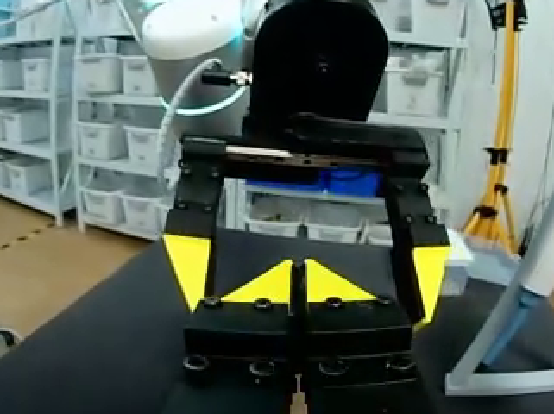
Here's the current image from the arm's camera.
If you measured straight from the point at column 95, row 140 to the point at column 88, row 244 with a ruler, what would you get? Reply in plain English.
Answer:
Measured point to point, the point at column 95, row 140 and the point at column 88, row 244 are 0.7 m apart.
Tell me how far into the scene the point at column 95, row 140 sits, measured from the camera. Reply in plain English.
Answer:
The distance from the camera to the point at column 95, row 140 comes out to 2.1 m.
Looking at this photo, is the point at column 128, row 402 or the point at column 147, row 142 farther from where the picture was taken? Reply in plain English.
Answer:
Checking the point at column 128, row 402 against the point at column 147, row 142, the farther from the camera turns out to be the point at column 147, row 142.
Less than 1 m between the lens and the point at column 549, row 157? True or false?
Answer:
false
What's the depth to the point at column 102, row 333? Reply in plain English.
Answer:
The estimated depth of the point at column 102, row 333 from the camera is 0.4 m.
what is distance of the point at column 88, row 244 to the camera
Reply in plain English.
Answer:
The image puts the point at column 88, row 244 at a depth of 2.2 m.
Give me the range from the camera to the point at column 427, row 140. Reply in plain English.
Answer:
From the lens, the point at column 427, row 140 is about 2.2 m away.
